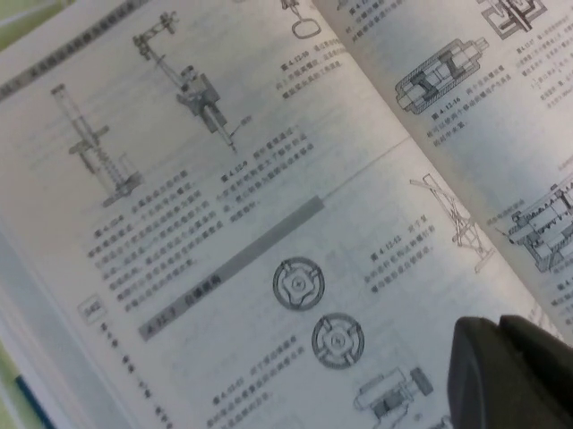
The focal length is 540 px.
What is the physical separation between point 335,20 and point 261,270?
0.418 ft

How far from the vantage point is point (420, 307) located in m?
0.231

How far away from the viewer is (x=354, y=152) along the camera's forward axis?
9.56 inches

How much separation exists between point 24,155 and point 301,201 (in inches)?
4.77

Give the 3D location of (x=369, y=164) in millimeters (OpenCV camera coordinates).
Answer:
(38, -26, 243)

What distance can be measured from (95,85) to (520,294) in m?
0.212

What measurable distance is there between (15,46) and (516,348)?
245 mm

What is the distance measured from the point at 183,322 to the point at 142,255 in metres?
0.033

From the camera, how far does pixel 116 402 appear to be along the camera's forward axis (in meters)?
0.223

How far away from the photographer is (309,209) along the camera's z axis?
234mm

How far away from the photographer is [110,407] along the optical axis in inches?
8.75

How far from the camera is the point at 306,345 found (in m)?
0.223

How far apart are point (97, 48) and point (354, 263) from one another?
6.00 inches

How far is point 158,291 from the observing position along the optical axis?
22.3 centimetres

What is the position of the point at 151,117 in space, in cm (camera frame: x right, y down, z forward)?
(-5.8, -4.6, 23.7)

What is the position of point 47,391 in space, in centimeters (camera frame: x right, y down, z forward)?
(-9.6, 7.0, 22.2)

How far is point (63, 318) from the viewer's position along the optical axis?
226mm

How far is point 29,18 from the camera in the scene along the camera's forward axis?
0.254 meters
